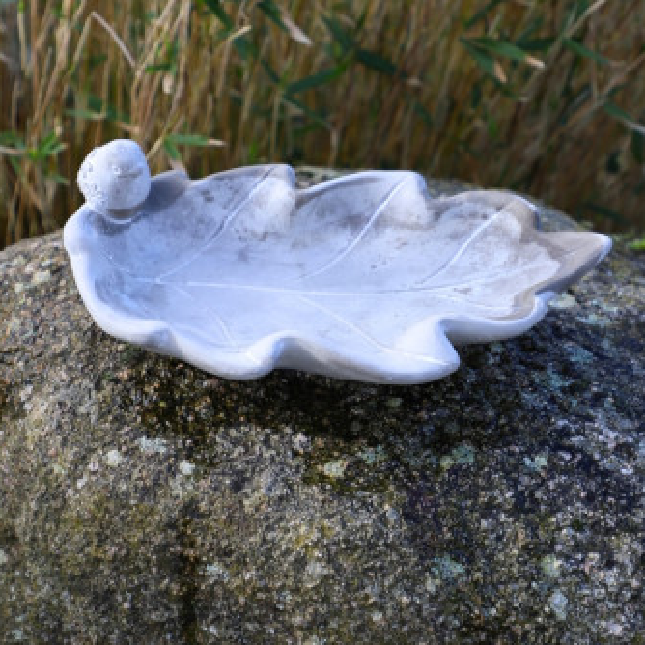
**Am I right that the surface at <172, 62> is closer to the camera than the small bird figurine, or not? True or false?**
false

**Distance between the leaf-shaped dish seen at <315, 271> and the small bird figurine seen at <114, 178> please**
12.1 cm

**Quick check: how far is the surface at <80, 391> from the surface at <172, 62>?**
26.1 cm

**What distance is the leaf-shaped dish from the camera at?**
90.6 cm

**Quick one: depth of the surface at <124, 487>?**
83.1 cm

**What's the z-distance of the surface at <213, 555> from the camera?**
81.9 cm

**Estimate how far the surface at <213, 555> lies from the surface at <124, 487> in the physical scene.**
5.7 cm

